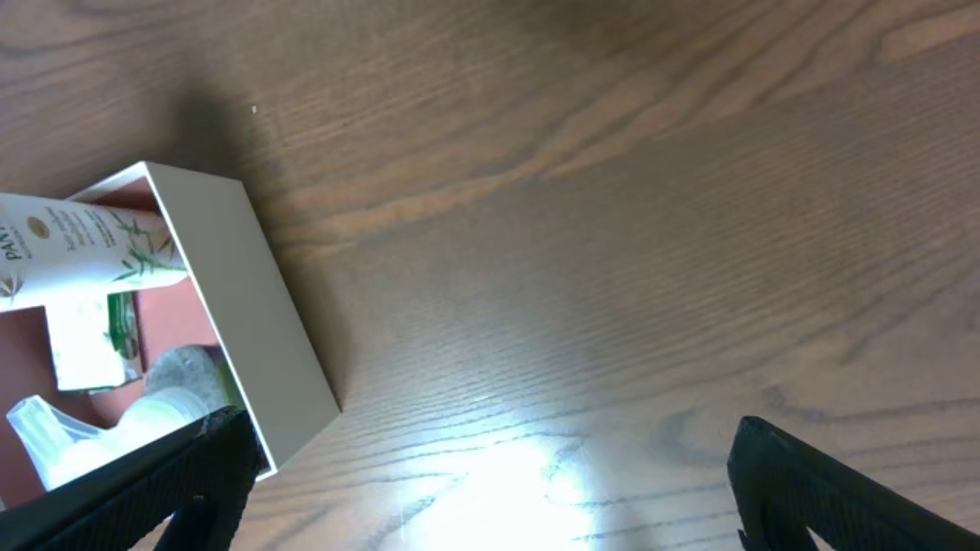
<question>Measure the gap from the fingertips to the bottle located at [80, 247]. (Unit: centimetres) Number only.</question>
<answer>26.7</answer>
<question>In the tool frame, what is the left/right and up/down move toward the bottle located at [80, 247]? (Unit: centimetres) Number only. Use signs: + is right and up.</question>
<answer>-21.0, -2.2</answer>
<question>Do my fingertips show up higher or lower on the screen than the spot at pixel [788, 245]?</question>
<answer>lower</answer>
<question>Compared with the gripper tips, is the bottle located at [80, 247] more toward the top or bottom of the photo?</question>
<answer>top</answer>
